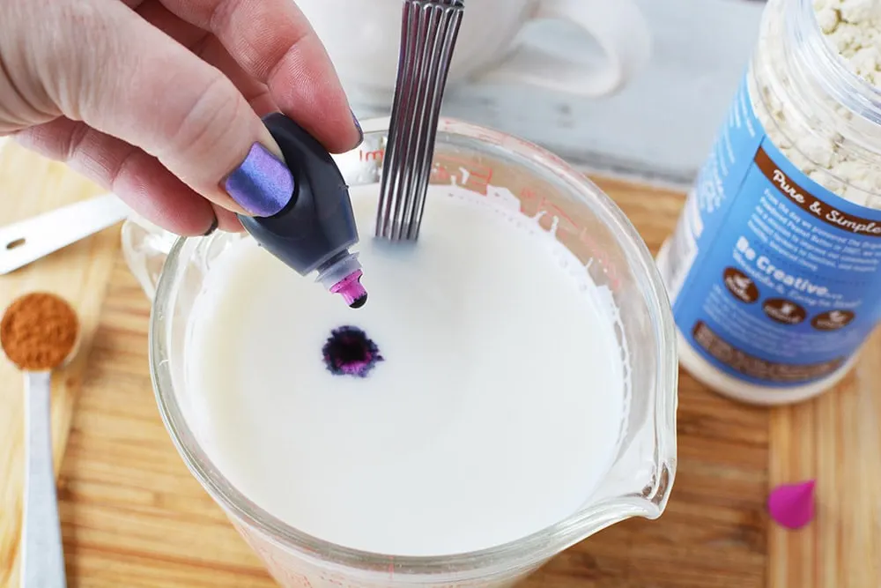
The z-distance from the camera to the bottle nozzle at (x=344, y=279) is 0.314 metres.
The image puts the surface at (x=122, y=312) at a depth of 0.392 metres.
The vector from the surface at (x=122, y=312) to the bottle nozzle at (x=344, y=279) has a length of 0.102 metres.
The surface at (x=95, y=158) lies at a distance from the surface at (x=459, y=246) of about 0.092 metres.
